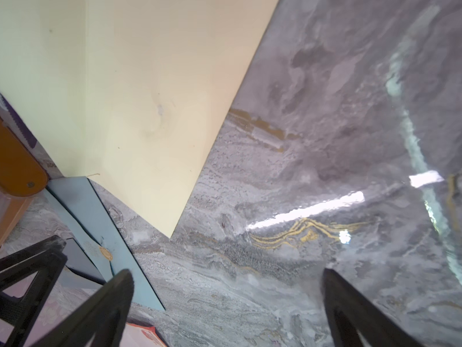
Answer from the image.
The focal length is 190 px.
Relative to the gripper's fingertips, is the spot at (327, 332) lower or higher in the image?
lower

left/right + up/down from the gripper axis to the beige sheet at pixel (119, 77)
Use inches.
3.0 in left, 3.2 in up

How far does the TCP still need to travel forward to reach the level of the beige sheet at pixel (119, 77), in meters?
0.088 m

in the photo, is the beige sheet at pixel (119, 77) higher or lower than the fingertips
higher

